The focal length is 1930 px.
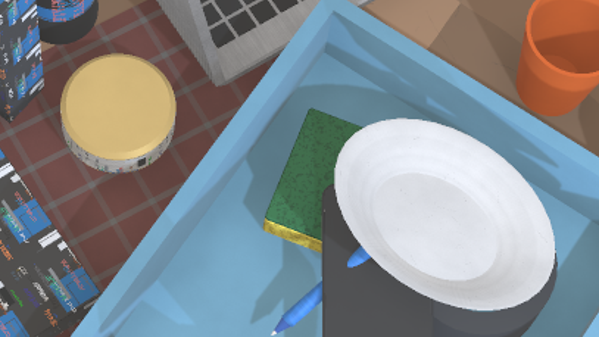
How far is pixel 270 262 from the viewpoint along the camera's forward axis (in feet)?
4.647

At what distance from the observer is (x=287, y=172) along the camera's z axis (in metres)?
1.410

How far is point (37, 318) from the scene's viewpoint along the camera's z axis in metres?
1.358

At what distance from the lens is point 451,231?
4.462 ft

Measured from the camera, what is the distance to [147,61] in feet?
4.824

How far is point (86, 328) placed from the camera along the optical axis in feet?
4.302
